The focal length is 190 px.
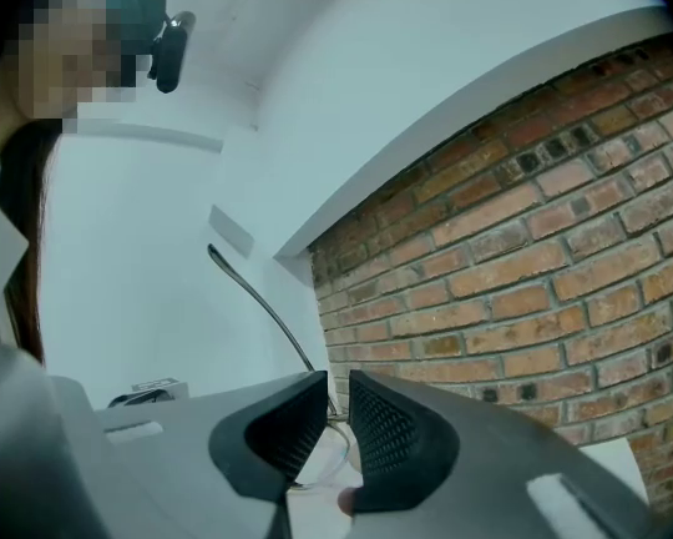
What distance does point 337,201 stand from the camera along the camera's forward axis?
470mm

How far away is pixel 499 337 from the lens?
0.274 metres

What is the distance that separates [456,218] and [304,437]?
43.9cm

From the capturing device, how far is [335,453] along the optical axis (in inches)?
16.09

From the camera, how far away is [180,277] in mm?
568

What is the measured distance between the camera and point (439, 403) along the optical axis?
0.059 metres

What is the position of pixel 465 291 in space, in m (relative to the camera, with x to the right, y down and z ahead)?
(0.263, 0.042, 0.335)

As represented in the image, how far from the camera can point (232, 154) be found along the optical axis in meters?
0.815

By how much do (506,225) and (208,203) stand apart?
1009 millimetres

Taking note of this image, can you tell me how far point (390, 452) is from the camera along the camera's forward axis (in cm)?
6.0

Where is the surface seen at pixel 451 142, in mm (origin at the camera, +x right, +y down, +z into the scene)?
(269, -303, 357)

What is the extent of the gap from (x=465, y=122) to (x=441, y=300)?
0.377 m

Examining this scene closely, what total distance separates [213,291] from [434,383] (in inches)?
29.57

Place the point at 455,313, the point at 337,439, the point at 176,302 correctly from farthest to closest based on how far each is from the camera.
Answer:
the point at 176,302 > the point at 337,439 > the point at 455,313

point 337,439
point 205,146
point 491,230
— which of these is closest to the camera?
point 491,230

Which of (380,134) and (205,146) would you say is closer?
(380,134)

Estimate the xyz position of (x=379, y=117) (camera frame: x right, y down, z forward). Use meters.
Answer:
(0.087, -0.317, 0.329)

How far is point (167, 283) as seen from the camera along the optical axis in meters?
0.533

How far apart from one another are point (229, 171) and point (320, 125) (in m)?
0.536

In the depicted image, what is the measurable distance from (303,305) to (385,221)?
42.5 cm

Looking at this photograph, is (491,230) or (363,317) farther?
(363,317)

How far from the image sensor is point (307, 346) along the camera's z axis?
648mm

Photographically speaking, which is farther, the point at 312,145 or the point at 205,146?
the point at 205,146
